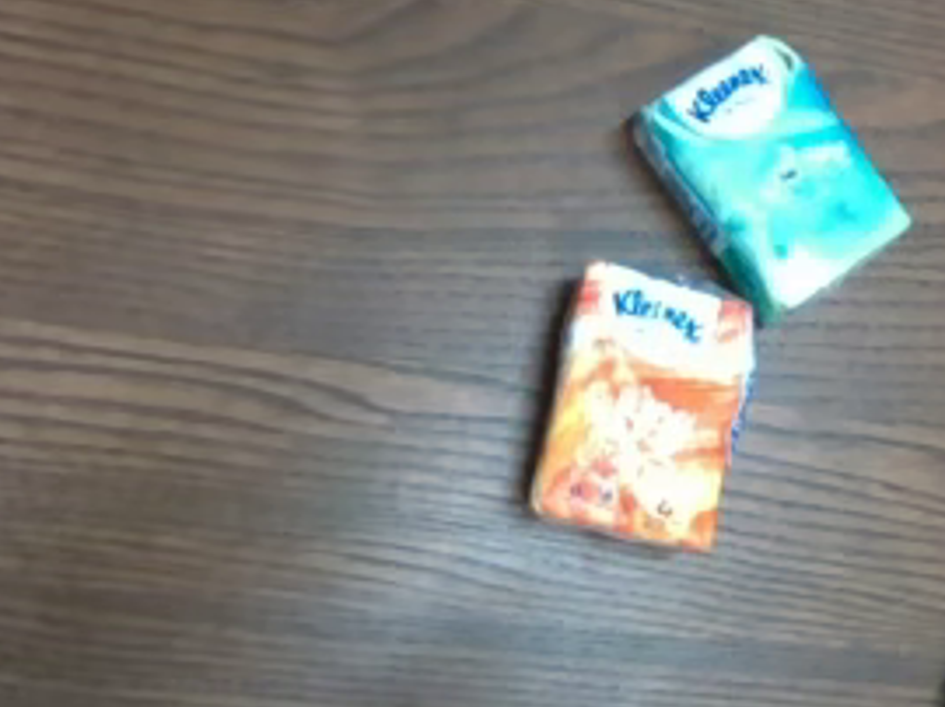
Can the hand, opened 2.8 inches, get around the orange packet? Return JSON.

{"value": true}

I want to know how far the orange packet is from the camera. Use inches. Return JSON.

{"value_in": 12.5}

